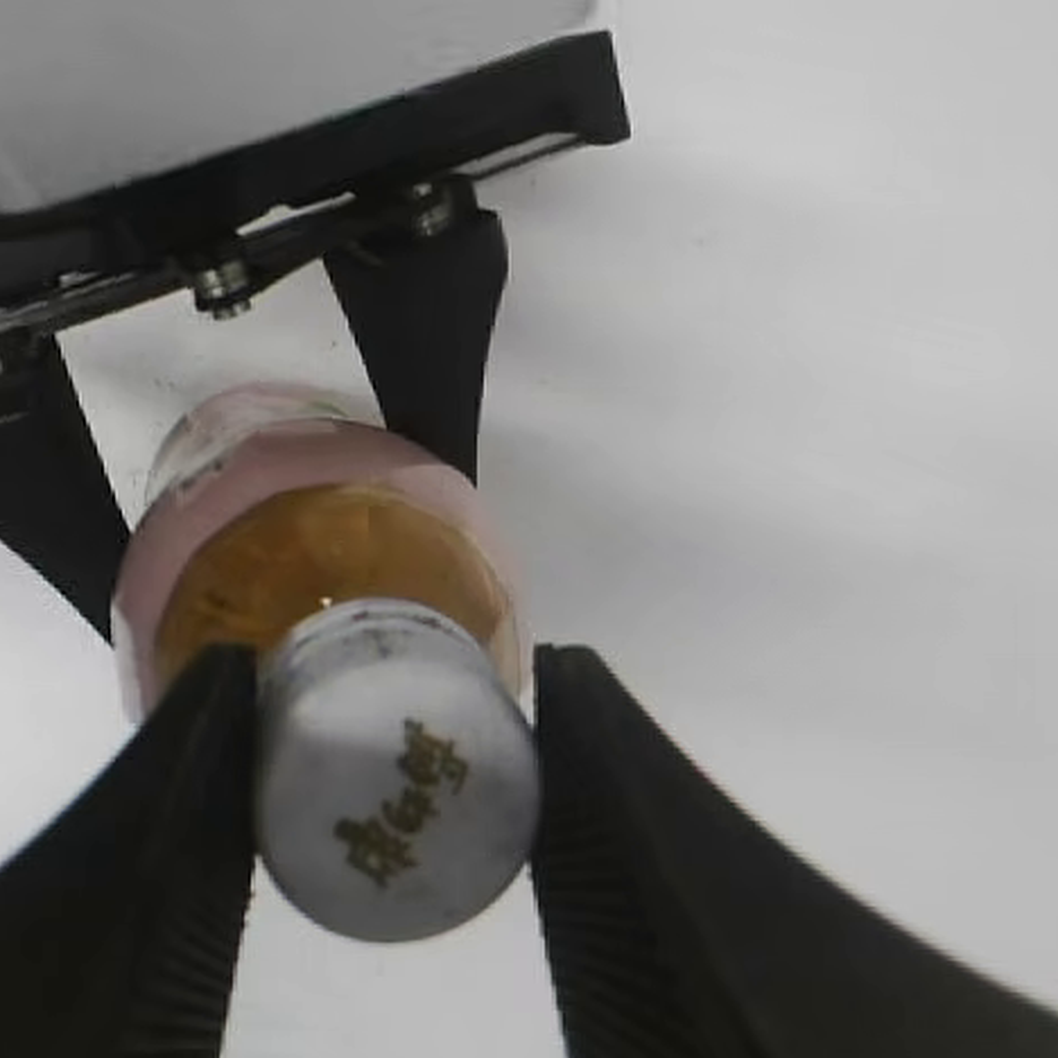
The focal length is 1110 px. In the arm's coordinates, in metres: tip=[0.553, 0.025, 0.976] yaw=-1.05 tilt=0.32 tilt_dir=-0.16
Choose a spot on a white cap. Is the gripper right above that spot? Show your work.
White cap: pixel (399, 796)
Where the gripper would land: (399, 733)
Gap right in the picture ≈ -0.003 m
Gap up in the picture ≈ -0.003 m
Picture right, in the arm's axes = (cos(yaw), sin(yaw)) = (cos(-1.05), sin(-1.05)) = (0.498, -0.867)
Picture up, in the arm's axes = (-sin(yaw), cos(yaw)) = (0.867, 0.498)
Move = gap right × picture right + gap up × picture up = -0.003 × (0.498, -0.867) + (-0.003) × (0.867, 0.498) = (-0.004, 0.001) m
Goal = tip + move = (0.553, 0.025) + (-0.004, 0.001) = (0.549, 0.026) m
Length of the move = √((-0.004)² + 0.001²) = 0.004 m
Lined up (within 0.02 m)? 0.004 < 0.02, so yes
